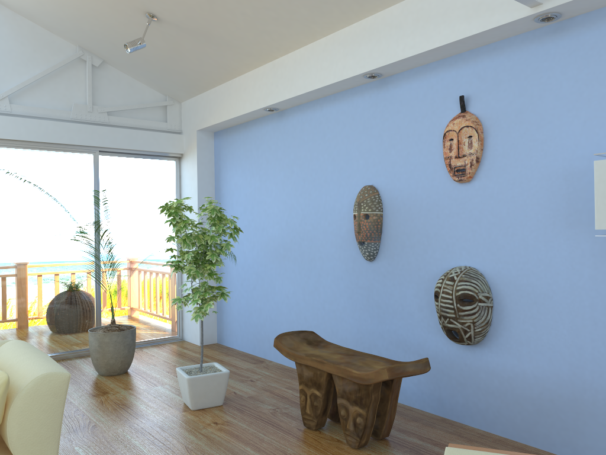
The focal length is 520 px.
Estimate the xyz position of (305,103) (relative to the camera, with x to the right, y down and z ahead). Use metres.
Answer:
(0.02, -1.01, 4.28)

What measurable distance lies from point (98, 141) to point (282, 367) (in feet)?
9.06

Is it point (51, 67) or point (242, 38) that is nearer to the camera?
point (242, 38)

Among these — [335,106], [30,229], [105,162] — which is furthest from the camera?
[105,162]

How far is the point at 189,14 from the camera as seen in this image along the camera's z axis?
3.98m

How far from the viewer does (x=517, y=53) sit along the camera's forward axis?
283 centimetres

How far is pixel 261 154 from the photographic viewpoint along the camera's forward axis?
4.79 metres

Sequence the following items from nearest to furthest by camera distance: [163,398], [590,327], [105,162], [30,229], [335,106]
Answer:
[590,327]
[163,398]
[335,106]
[30,229]
[105,162]

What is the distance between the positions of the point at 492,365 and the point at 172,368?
2712 millimetres

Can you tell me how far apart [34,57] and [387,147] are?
343cm

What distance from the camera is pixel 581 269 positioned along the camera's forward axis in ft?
8.46

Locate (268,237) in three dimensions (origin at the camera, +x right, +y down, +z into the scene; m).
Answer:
(-0.31, 0.09, 4.71)

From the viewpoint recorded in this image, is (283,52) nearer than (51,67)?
Yes

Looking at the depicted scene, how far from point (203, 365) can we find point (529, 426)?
211 cm

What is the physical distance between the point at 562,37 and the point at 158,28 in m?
3.06

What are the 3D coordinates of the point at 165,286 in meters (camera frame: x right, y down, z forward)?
(-1.46, 0.63, 5.59)

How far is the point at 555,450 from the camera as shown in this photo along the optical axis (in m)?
2.69

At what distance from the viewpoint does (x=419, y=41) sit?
3103 mm

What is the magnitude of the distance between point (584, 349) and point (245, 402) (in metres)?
2.12

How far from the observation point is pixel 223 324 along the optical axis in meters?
5.38

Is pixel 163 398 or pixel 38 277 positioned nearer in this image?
pixel 163 398

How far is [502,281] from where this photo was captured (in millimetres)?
2916

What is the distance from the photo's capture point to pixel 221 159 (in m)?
5.37
